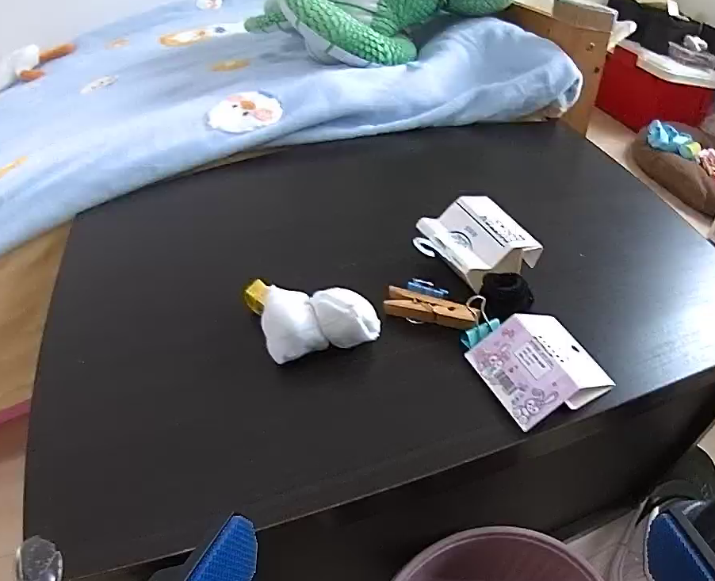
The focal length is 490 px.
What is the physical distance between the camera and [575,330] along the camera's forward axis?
0.303 m

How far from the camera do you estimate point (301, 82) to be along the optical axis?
53.8 cm

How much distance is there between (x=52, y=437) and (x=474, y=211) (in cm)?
32.8

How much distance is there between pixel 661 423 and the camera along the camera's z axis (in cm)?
35.6

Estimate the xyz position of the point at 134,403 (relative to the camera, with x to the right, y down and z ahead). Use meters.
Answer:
(-0.145, 0.064, 0.283)

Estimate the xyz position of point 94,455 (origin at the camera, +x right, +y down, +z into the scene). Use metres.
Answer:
(-0.166, 0.090, 0.256)

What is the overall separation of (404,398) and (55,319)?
294 millimetres

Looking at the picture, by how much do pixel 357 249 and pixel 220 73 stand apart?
20.30 inches

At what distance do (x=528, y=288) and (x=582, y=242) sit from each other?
0.101m

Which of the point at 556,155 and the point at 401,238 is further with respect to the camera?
the point at 556,155

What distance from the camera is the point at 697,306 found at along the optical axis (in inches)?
12.39

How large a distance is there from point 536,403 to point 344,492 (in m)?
0.114

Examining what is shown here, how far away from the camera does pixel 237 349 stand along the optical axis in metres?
0.309

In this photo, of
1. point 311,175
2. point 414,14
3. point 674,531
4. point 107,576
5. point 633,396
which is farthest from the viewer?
point 414,14

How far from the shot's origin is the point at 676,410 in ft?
1.148

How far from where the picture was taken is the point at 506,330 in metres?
0.281

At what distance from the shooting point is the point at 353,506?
230 mm

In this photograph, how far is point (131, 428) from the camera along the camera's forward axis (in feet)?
0.884

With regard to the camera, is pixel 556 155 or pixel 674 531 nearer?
pixel 674 531

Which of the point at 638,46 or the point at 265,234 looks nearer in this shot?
the point at 265,234

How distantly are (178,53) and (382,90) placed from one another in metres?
0.594

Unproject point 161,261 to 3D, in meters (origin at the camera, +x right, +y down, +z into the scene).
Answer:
(-0.166, -0.030, 0.389)

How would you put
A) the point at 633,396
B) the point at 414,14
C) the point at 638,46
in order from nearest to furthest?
the point at 633,396 → the point at 414,14 → the point at 638,46
